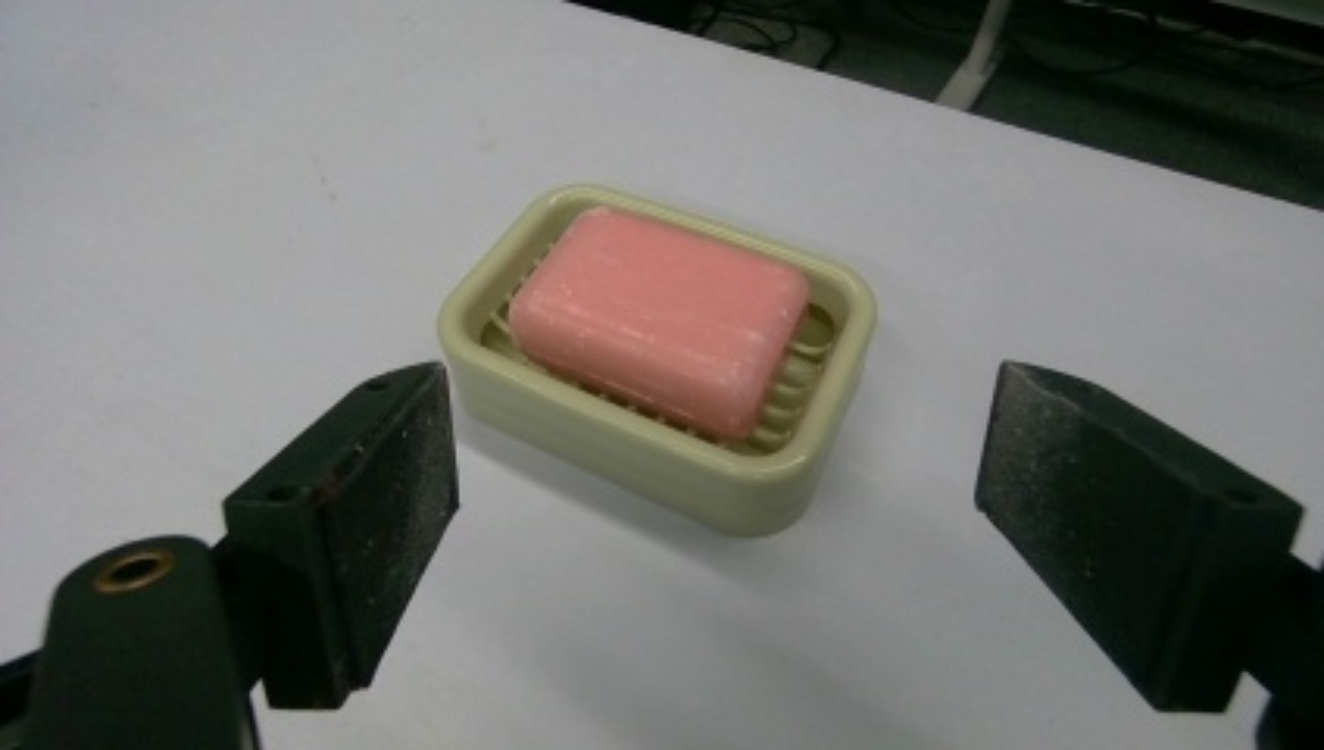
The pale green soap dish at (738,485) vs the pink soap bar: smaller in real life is the pink soap bar.
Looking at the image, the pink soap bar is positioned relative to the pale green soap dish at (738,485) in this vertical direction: up.
